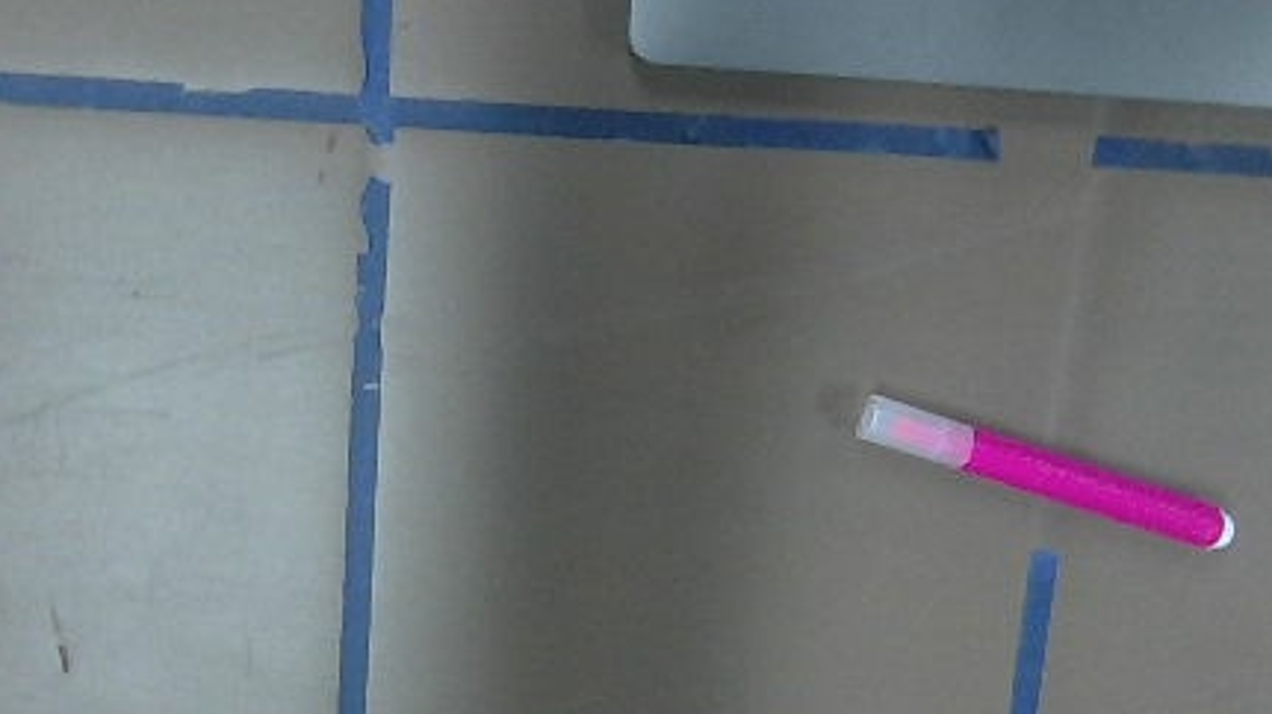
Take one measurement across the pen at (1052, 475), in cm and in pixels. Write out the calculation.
Physical size ≈ 14.0 cm
Edges: (860, 412), (1235, 535)
Apparent size = √((1235 - 860)² + (535 - 412)²) = 395 px
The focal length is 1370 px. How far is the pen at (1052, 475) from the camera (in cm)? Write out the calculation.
Distance = focal length × physical size / apparent size = 1370 × 14.0 / 395 = 48.6 cm
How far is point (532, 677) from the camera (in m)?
0.49
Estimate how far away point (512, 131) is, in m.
0.45
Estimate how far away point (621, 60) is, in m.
0.45
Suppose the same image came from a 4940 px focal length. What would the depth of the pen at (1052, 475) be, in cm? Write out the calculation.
Distance = focal length × physical size / apparent size = 4940 × 14.0 / 395 = 175.1 cm
